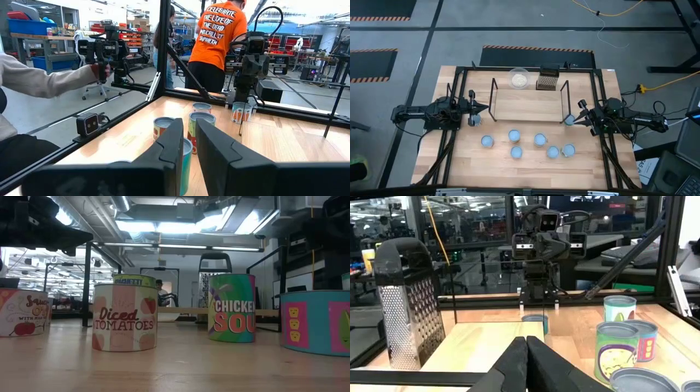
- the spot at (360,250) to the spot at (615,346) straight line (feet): 12.9
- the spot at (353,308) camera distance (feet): 10.9
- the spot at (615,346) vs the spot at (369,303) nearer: spot at (615,346)
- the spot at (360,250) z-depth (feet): 10.8
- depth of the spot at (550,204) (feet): 3.2
